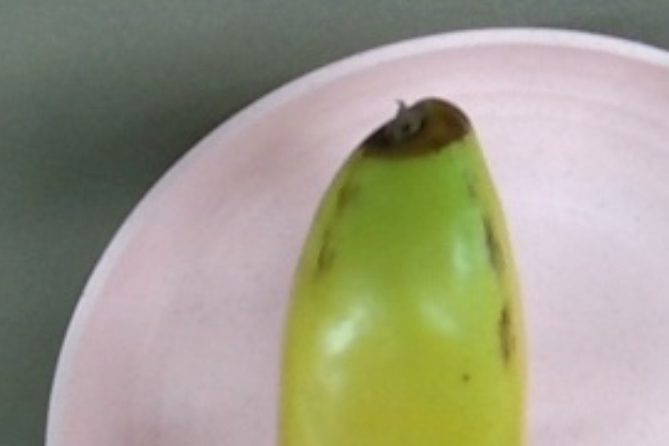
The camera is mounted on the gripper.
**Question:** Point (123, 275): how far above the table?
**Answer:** 1.9 centimeters

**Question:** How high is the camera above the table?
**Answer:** 21.3 centimeters

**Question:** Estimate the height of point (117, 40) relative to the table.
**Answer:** 0.0 centimeters

